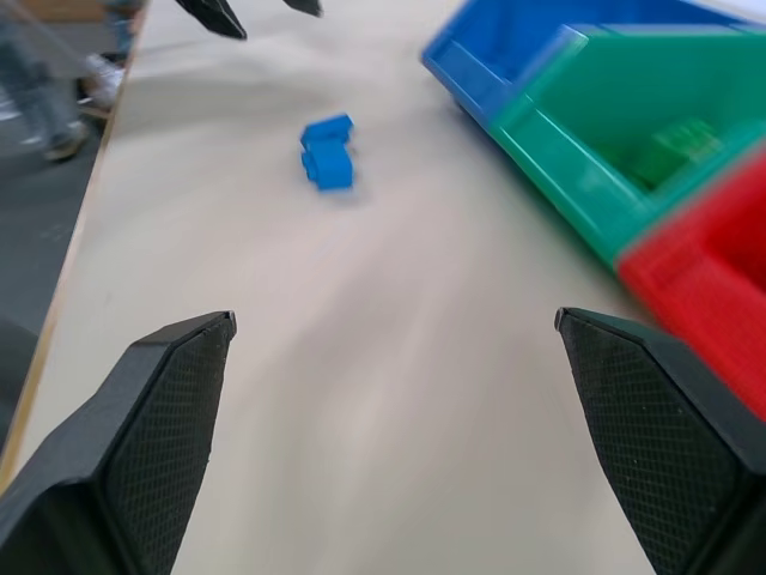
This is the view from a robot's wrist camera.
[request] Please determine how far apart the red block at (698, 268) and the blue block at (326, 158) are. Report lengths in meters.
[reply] About 0.180m.
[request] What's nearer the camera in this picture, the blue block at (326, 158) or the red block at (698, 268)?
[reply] The red block.
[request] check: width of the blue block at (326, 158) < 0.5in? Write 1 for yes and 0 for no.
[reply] 0
